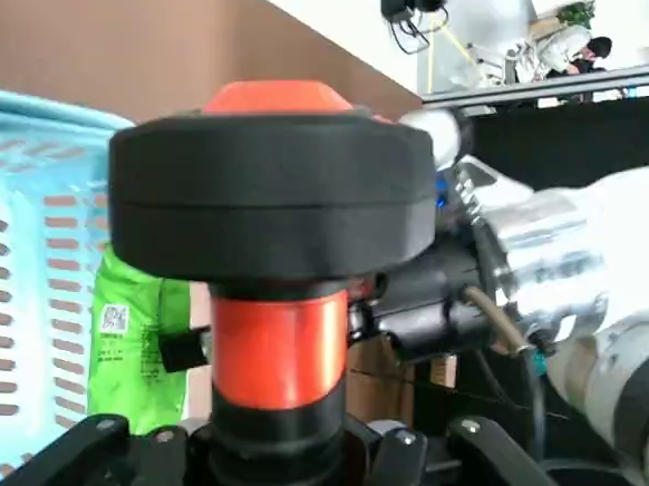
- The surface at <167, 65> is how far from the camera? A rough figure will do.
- About 54 centimeters
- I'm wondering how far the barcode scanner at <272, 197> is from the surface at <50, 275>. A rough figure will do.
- About 41 centimeters
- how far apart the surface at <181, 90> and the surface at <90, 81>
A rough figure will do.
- About 12 centimeters
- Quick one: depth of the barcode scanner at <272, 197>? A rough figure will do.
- About 7 centimeters
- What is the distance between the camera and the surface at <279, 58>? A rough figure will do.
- About 72 centimeters
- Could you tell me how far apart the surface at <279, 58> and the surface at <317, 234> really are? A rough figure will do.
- About 72 centimeters
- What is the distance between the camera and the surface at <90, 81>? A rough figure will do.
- About 46 centimeters
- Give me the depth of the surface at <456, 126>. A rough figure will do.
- About 33 centimeters
